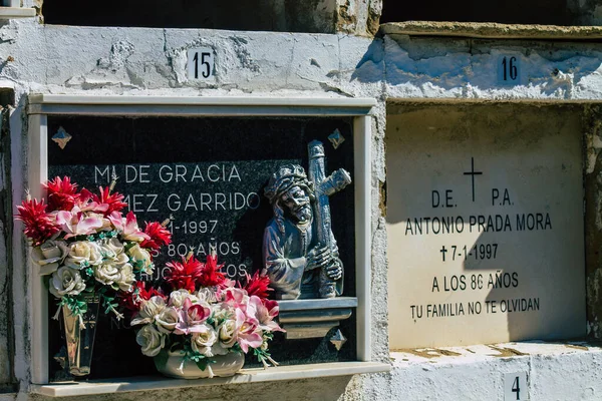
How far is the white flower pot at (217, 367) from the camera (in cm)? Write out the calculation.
Edges: (154, 363), (244, 364)
Real size ≈ 37.8 cm
Size in the image = √((244 - 154)² + (364 - 363)²) = 90 px
Focal length ≈ 1160 px
Distance = focal length · real size / size in the image = 1160 · 37.8 / 90 = 487.2 cm
